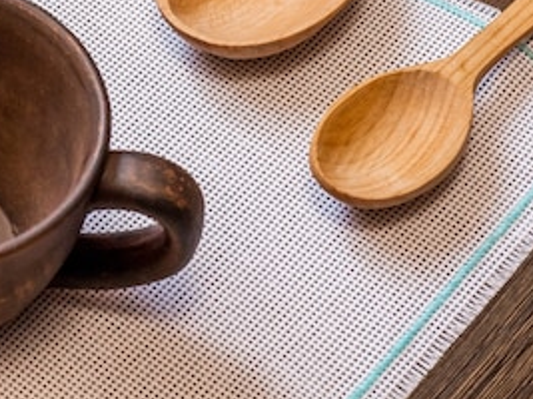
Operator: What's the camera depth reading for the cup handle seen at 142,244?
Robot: Approx. 670 millimetres
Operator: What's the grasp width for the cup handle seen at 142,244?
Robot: Approx. 29 millimetres
